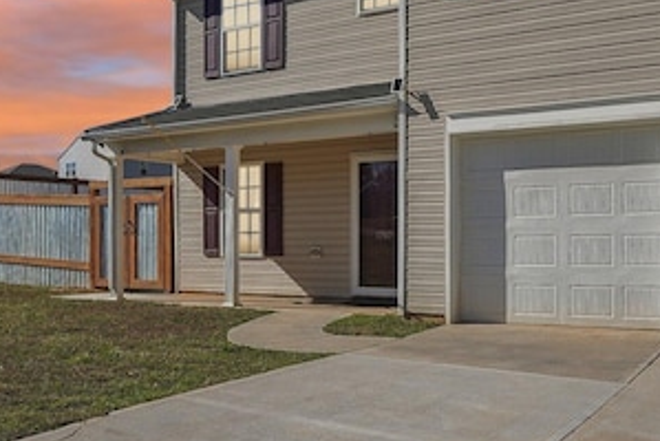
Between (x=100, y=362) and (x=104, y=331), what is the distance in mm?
2176

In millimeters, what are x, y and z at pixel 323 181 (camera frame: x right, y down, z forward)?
(-99, -670, 13265)

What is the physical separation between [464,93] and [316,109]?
221 centimetres

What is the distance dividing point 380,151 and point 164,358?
5.87 meters

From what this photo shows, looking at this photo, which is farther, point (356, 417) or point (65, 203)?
point (65, 203)

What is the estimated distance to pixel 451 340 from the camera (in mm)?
8528

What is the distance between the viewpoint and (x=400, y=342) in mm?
8481

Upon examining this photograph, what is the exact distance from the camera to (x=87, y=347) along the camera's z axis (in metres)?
8.69

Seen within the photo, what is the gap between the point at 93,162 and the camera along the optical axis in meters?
42.5

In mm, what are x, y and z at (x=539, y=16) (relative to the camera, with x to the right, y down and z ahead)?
(2516, -2449, 9108)

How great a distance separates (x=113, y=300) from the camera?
13.5m

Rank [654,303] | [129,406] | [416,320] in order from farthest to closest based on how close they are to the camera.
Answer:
1. [416,320]
2. [654,303]
3. [129,406]

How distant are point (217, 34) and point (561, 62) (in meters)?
7.52

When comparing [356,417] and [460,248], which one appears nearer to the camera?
[356,417]

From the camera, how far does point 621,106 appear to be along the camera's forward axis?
8501 mm

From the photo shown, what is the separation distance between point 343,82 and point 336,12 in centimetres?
122

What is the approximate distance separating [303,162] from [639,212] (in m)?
6.30

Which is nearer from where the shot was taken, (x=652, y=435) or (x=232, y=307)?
(x=652, y=435)

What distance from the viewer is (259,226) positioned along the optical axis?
46.2 feet

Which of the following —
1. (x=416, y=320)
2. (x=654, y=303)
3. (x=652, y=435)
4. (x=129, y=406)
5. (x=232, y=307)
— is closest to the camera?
(x=652, y=435)

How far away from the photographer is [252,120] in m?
11.8

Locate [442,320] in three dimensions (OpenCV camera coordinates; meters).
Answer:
(1.43, 1.25, 9.96)

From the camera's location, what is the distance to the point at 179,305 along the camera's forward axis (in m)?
12.7
